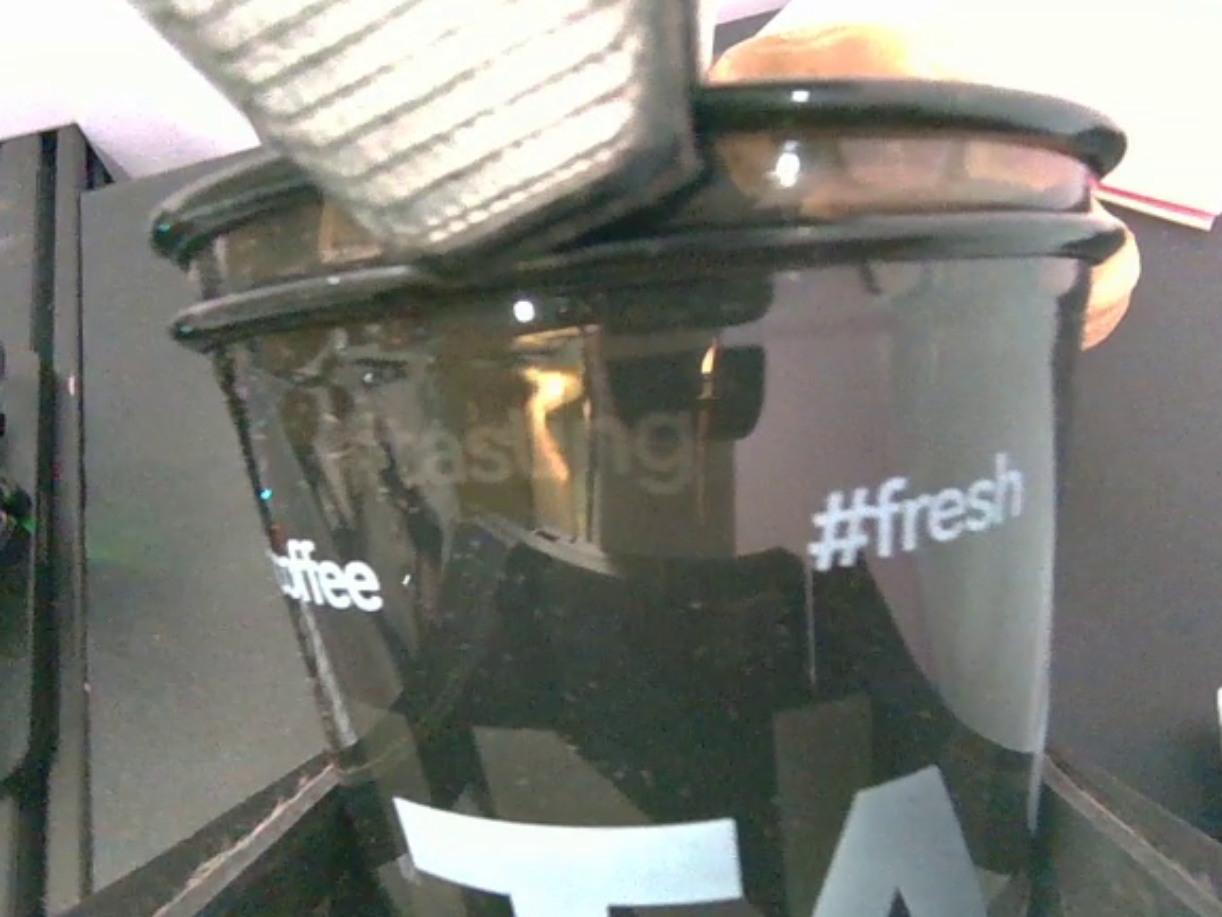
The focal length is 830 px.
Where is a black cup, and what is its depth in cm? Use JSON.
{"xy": [662, 518], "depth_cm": 5.2}
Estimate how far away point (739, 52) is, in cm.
37.4
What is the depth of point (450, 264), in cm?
4.7
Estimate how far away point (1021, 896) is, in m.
0.082
